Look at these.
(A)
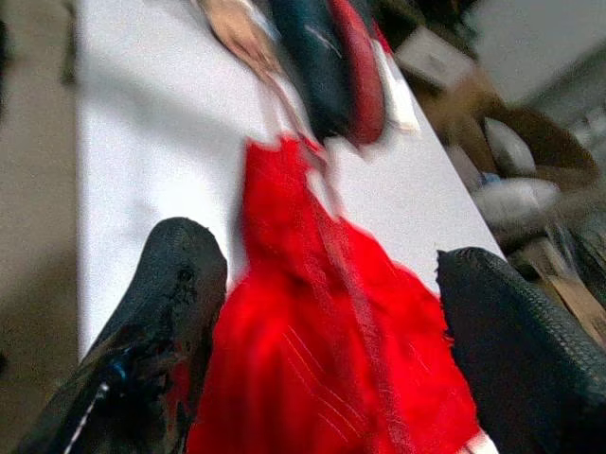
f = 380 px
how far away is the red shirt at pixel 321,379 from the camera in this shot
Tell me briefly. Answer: 0.246m from the camera.
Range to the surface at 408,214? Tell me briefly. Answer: 0.577m or so.
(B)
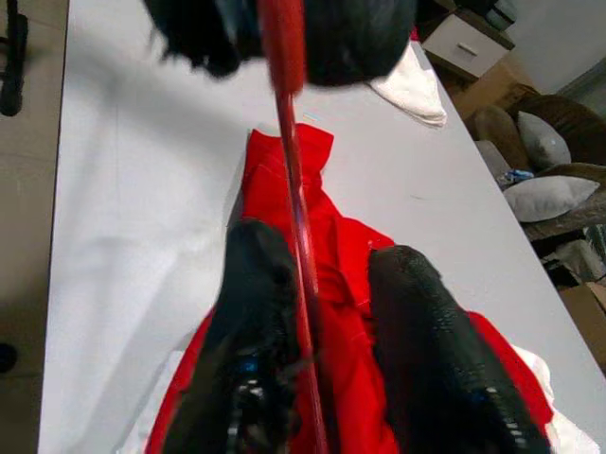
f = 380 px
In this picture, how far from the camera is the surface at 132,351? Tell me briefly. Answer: Somewhere near 0.243m.
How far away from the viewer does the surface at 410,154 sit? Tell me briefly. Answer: Roughly 0.578m.
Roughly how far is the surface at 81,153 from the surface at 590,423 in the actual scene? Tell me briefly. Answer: About 0.621m, straight-line.
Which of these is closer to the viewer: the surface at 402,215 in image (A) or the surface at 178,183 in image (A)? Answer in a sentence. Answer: The surface at 178,183 in image (A) is closer to the camera.
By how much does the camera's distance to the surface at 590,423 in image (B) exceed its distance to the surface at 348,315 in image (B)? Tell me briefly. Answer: 0.205m.
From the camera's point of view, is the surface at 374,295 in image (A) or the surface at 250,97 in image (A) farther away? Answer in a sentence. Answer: That's the surface at 250,97 in image (A).
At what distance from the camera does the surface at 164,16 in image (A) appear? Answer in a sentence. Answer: It's roughly 0.488m from the lens.
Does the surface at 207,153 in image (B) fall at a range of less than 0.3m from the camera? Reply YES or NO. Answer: NO
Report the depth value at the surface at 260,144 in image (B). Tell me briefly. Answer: Somewhere near 0.398m.
